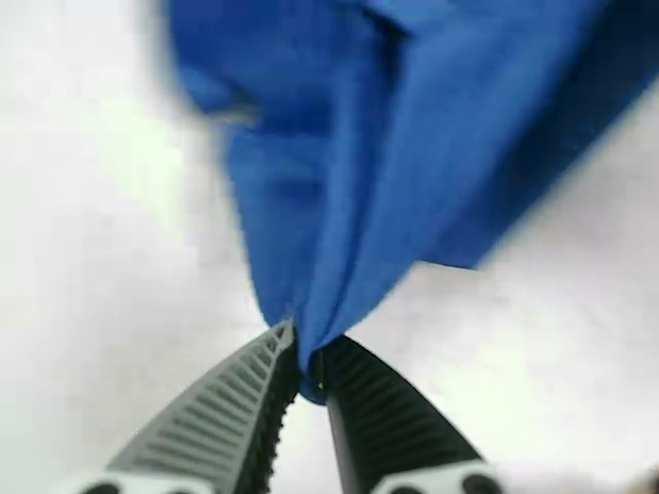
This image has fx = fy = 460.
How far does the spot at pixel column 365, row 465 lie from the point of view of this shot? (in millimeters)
83 mm
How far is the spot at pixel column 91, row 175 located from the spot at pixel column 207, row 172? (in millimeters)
66 mm
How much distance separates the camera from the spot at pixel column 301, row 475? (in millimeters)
255 mm
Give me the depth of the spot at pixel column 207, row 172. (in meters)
0.229 m
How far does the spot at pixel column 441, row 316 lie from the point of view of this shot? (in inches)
8.6 in
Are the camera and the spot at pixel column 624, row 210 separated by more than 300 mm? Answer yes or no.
no
